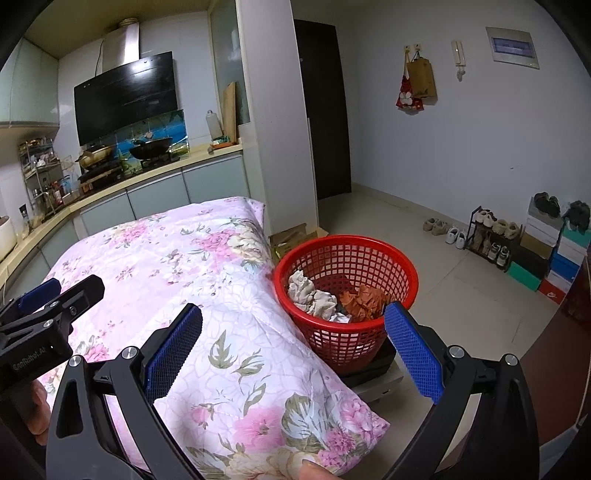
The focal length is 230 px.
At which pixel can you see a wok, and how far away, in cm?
[151,150], 116.8 cm

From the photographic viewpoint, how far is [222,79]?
1272 mm

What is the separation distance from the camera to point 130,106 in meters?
1.119

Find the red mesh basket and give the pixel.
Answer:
[369,340]

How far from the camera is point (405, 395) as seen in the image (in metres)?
0.634

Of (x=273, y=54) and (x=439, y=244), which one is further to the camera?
(x=439, y=244)

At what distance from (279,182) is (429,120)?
1.387 m

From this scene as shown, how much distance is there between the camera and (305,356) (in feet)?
0.671

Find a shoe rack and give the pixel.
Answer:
(488, 236)

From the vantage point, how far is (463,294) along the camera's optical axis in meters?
1.003

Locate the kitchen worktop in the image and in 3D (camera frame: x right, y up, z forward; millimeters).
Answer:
(204, 155), at (-521, 509, 1190)

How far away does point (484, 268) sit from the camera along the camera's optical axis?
1125mm

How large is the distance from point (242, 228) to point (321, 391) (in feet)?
1.115

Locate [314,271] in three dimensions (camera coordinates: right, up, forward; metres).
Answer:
(0.038, -0.052, 0.408)

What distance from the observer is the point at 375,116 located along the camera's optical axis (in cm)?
189.0

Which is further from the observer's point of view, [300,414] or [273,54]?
[273,54]

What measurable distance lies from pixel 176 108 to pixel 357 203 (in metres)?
1.890

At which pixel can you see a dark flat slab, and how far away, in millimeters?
[373, 366], 382 millimeters

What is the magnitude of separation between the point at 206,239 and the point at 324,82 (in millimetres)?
2260

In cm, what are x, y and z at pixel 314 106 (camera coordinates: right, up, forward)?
(21.4, 136.3, 198.7)

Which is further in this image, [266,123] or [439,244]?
[439,244]

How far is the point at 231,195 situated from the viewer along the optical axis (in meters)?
1.377
